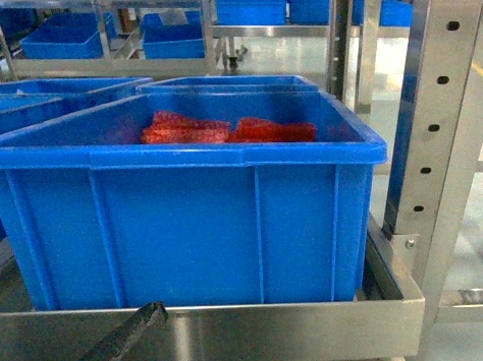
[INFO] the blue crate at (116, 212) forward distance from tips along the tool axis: 219 millimeters.
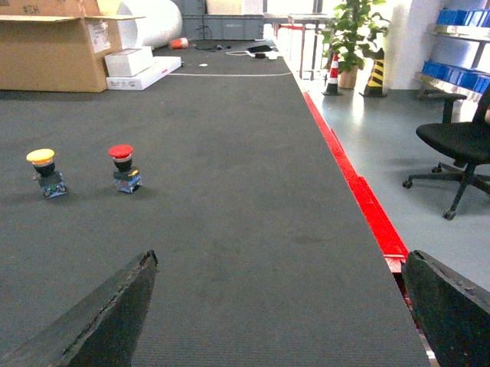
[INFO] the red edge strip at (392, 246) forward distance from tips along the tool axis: 261 millimeters.
